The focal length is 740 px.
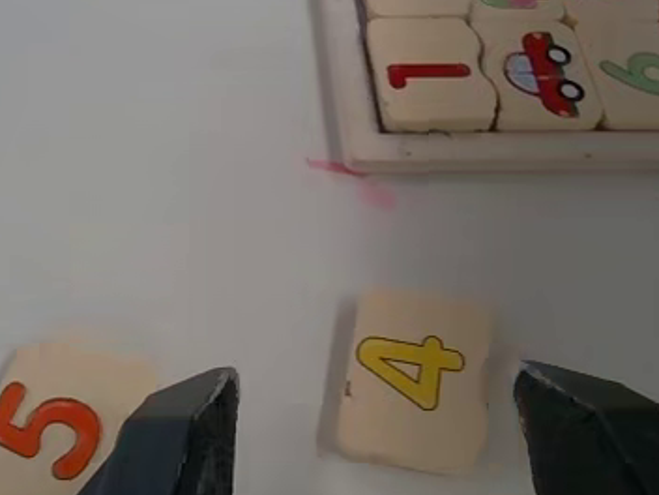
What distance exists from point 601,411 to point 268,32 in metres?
0.143

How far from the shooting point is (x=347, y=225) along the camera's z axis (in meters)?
0.162

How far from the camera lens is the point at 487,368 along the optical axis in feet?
0.482

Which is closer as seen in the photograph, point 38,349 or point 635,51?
point 38,349

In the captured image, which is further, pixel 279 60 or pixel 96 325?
pixel 279 60

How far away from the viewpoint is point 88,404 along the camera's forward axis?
0.429 feet

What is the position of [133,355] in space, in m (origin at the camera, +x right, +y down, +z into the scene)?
(-0.038, 0.021, 0.139)

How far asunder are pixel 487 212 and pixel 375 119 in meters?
0.035

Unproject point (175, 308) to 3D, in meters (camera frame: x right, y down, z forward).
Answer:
(-0.031, 0.012, 0.146)

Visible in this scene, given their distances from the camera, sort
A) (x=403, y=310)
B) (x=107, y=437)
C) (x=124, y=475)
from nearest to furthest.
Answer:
(x=124, y=475), (x=107, y=437), (x=403, y=310)

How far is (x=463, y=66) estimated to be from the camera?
187 mm

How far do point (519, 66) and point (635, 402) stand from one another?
0.130 metres

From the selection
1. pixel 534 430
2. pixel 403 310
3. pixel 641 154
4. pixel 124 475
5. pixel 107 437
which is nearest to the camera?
pixel 124 475

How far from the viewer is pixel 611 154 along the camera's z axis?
0.590ft

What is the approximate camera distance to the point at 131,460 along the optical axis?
0.068 metres

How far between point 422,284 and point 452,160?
34mm

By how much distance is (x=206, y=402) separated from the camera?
80 millimetres

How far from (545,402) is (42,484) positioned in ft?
0.280

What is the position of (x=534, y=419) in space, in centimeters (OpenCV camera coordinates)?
(2.5, 2.1, 9.0)

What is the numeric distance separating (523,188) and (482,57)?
0.039 m

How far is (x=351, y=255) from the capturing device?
0.519 feet

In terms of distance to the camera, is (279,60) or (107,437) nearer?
(107,437)

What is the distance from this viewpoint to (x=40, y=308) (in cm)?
14.2
